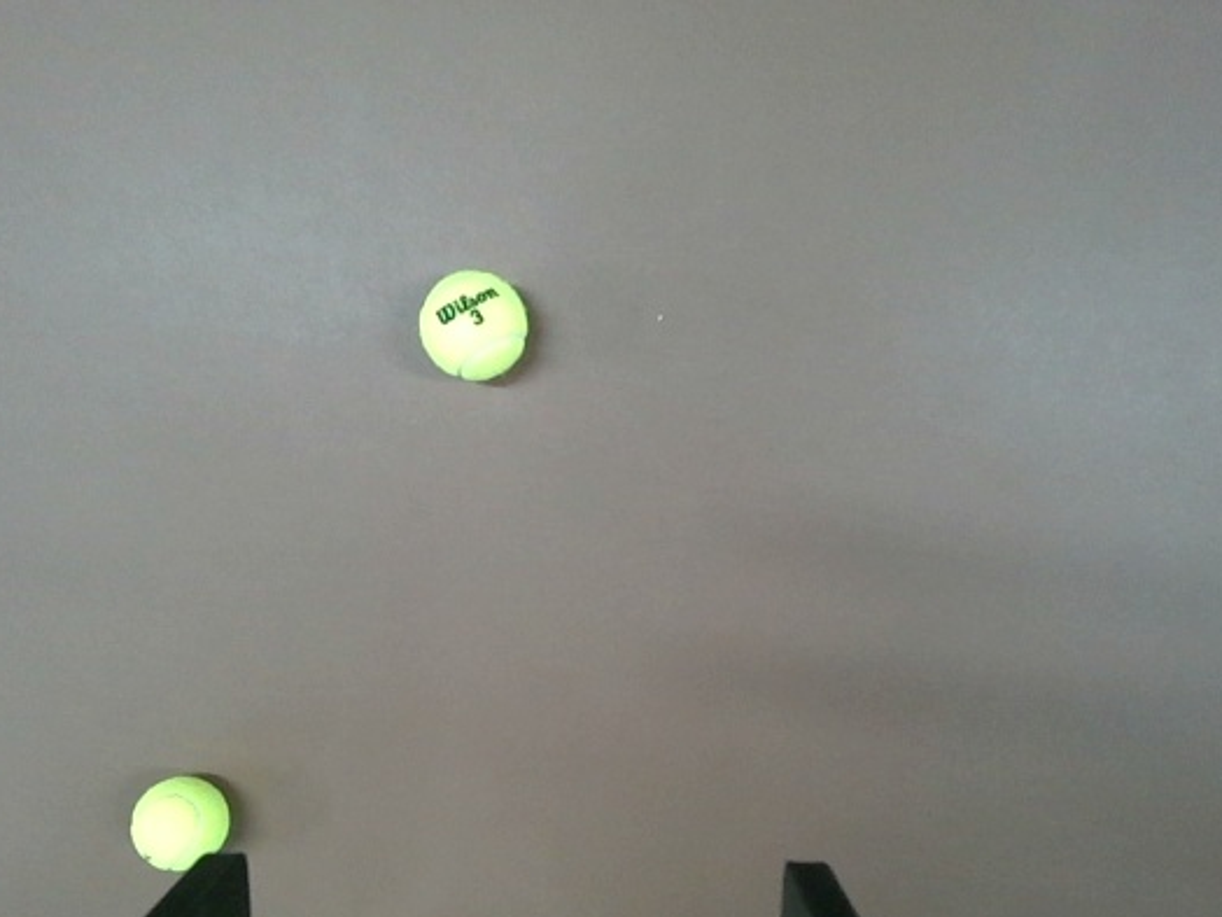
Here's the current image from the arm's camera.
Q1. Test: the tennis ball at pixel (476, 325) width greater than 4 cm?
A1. yes

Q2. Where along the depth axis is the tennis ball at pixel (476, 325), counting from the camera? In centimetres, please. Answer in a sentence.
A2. The distance from the camera to the tennis ball at pixel (476, 325) is 55.6 cm.

